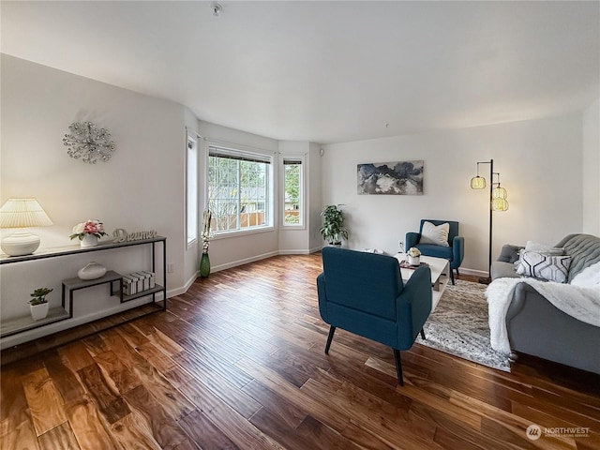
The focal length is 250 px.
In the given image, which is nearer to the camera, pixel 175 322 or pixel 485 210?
pixel 175 322

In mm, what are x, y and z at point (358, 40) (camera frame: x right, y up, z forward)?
(453, 1425, 1961)

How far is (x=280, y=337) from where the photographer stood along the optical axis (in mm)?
2422

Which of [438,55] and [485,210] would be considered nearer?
[438,55]

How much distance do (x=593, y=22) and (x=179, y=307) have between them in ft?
14.5

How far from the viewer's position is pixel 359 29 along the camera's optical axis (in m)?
1.83

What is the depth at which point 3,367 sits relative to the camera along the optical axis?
1.96 meters

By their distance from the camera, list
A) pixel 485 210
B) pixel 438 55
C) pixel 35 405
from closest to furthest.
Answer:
pixel 35 405 < pixel 438 55 < pixel 485 210

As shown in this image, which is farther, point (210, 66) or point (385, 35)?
point (210, 66)

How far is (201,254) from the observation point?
171 inches

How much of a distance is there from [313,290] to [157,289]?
200cm

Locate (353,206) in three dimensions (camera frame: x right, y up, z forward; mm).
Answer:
(1230, 417, 5785)

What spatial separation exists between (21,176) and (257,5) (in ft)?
8.26

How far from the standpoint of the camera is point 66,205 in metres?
2.52

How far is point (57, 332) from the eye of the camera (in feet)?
8.16

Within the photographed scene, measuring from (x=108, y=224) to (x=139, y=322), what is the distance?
112cm

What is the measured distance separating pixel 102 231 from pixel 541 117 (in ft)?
19.7

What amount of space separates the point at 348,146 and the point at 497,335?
15.3 ft

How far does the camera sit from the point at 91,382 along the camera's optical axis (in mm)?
1823

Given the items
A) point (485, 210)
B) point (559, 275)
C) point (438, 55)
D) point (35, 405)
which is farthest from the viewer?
point (485, 210)

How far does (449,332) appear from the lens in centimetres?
248

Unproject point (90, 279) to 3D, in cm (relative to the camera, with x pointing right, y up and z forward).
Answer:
(-208, -54, 251)

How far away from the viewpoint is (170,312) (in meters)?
2.94
